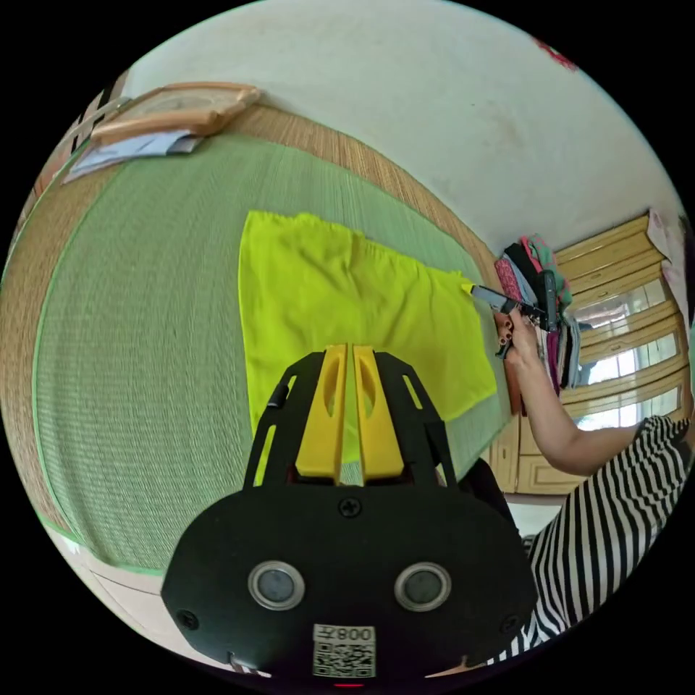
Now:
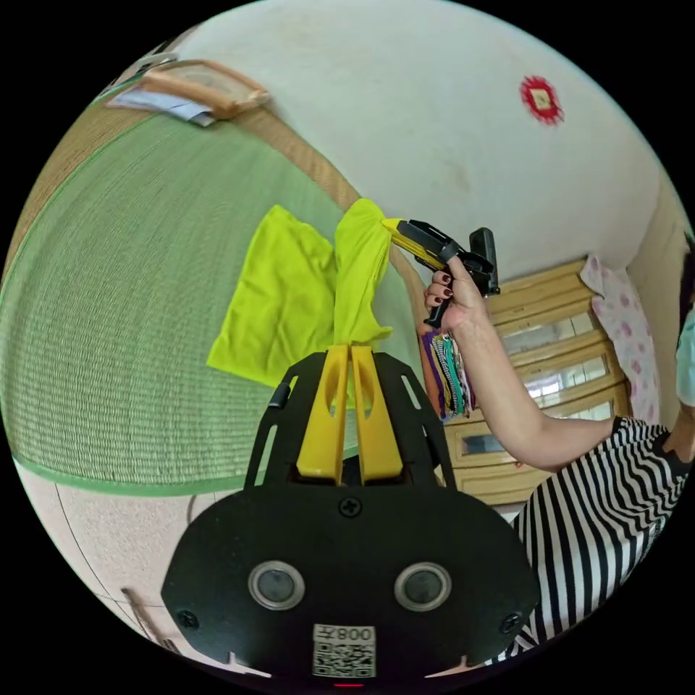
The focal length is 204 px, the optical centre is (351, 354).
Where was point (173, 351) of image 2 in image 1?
[207, 499]
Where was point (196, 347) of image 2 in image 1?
[229, 488]
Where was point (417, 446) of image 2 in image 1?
on the gripper
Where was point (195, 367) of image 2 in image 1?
hidden
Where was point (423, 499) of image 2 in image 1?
on the gripper
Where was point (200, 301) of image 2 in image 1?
[215, 435]
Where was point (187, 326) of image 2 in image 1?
[212, 470]
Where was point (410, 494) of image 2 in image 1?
on the gripper
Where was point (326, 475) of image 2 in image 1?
on the gripper
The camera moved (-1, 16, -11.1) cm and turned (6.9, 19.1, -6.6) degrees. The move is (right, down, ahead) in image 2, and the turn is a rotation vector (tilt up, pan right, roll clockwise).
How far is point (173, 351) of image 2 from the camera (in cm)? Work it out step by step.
In image 1: (207, 499)
Lens distortion: too large to triangulate
Estimated depth ≈ 18.8 cm
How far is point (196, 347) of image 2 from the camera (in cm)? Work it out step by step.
In image 1: (229, 488)
Lens distortion: too large to triangulate
Estimated depth ≈ 21.4 cm
